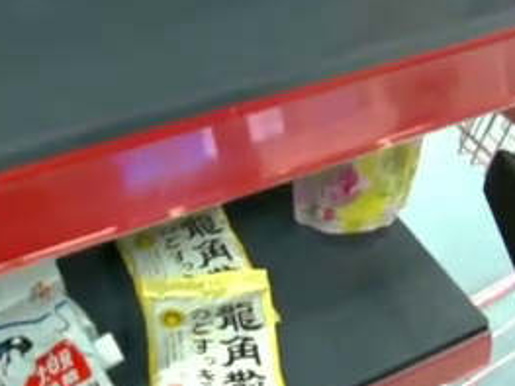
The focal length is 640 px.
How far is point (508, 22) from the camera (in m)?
0.320
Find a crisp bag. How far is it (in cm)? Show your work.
Location: (216, 365)
Edge pixels: (149, 372), (279, 357)
Apparent size = sqrt((279 - 149)^2 + (372 - 357)^2) = 131 px
Physical size ≈ 12.8 cm
Depth = focal length * physical size / apparent size = 640 * 12.8 / 131 = 62.5 cm
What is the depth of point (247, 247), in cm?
74.4
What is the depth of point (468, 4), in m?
0.324
